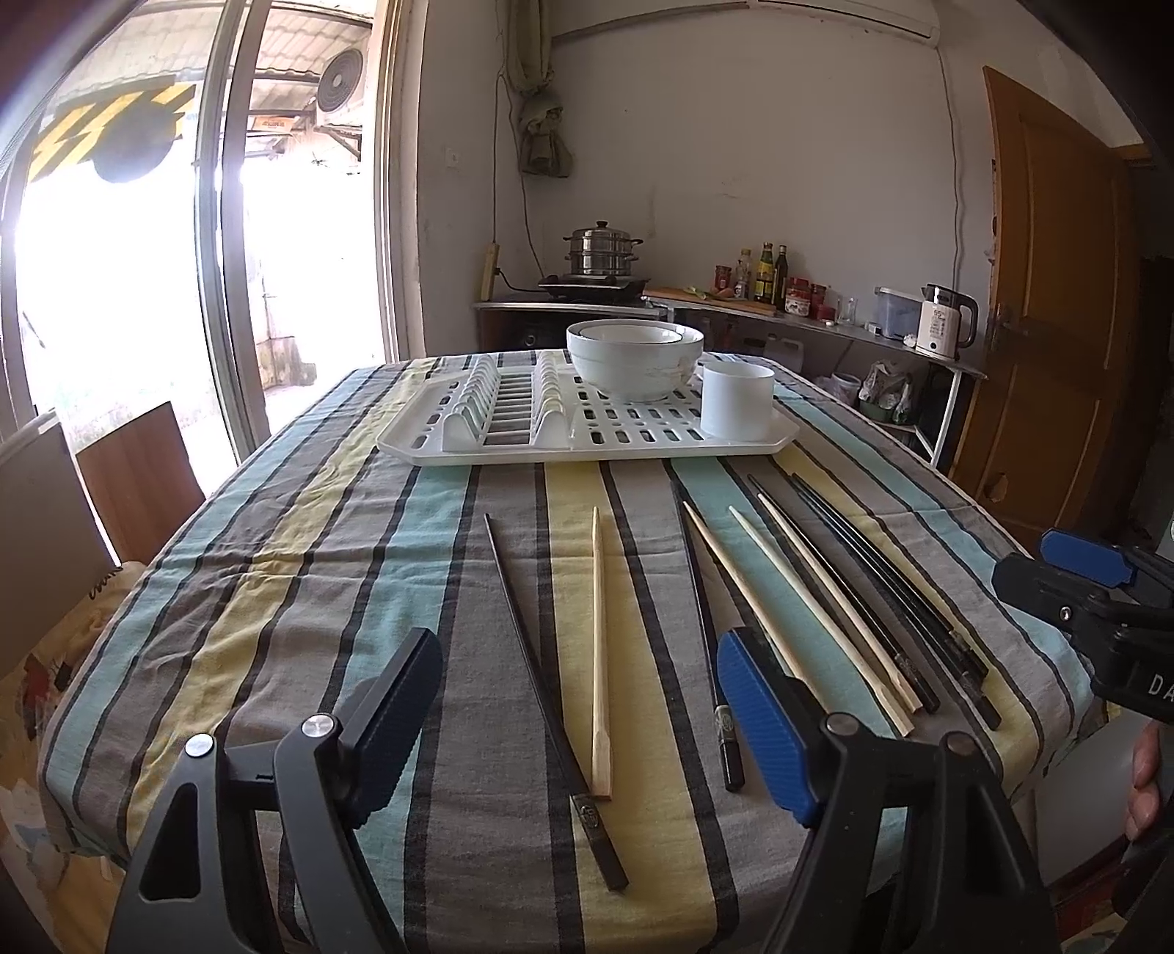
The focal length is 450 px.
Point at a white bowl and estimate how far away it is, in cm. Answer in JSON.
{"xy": [629, 359], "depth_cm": 43.1}
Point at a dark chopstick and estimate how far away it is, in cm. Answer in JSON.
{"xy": [601, 846], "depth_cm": 12.3}
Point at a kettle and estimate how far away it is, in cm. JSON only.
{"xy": [943, 306], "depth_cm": 94.5}
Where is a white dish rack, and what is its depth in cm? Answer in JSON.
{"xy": [458, 415], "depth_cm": 35.4}
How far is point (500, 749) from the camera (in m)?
0.159
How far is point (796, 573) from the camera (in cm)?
25.3
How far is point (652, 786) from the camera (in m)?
0.146
